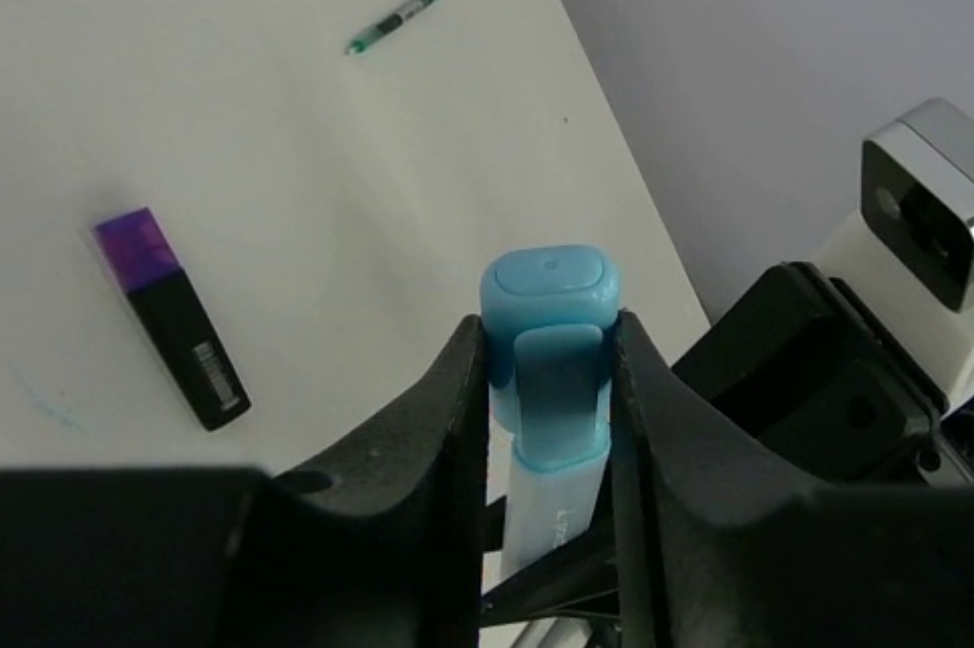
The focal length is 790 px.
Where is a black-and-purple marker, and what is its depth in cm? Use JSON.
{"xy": [153, 280], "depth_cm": 34.9}
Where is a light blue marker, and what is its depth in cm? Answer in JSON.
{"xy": [552, 300], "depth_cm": 13.6}
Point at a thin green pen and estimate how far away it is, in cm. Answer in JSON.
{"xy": [413, 7], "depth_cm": 56.8}
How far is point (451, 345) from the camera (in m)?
0.129
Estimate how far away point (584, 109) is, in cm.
72.8
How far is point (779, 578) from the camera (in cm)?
4.6
